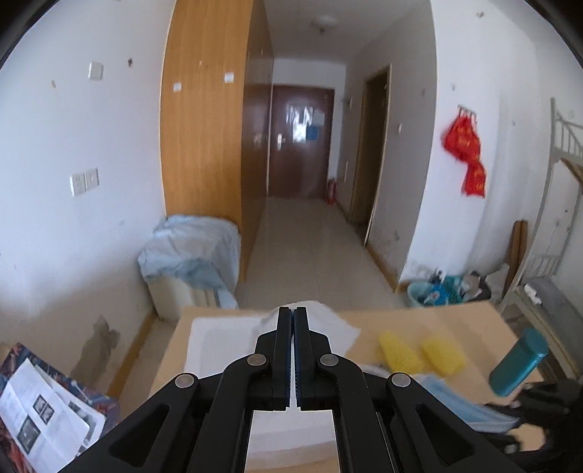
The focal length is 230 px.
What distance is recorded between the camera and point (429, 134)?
1.288 m

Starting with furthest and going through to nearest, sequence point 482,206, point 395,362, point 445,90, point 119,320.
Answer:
point 482,206 > point 445,90 > point 119,320 > point 395,362

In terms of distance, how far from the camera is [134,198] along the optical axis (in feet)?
3.579

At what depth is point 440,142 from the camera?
1251 millimetres

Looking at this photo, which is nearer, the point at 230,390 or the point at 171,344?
the point at 230,390

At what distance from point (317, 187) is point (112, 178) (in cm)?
341.3

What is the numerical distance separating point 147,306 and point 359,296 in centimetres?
155.4

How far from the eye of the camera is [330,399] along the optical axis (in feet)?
0.197

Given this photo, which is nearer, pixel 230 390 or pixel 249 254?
pixel 230 390

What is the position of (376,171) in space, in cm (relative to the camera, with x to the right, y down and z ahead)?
(106.8, -83.4, 270.3)

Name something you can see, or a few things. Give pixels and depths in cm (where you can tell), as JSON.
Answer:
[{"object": "table", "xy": [421, 322], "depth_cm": 48.4}, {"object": "blue basin", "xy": [425, 293], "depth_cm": 156.5}, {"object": "teal case", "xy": [521, 363]}, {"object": "white bag", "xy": [326, 322]}, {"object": "flat white box", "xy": [221, 338], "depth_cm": 25.5}, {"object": "masks", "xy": [462, 402]}]

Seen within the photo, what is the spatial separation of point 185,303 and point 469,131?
85.43 inches

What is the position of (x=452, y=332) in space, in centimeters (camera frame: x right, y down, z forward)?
(41.0, 23.4, 44.6)

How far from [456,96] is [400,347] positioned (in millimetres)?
1706

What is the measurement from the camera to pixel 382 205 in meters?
2.114

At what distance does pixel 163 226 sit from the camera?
1422 millimetres

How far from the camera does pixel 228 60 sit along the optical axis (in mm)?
1105

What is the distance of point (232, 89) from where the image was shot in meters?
1.199
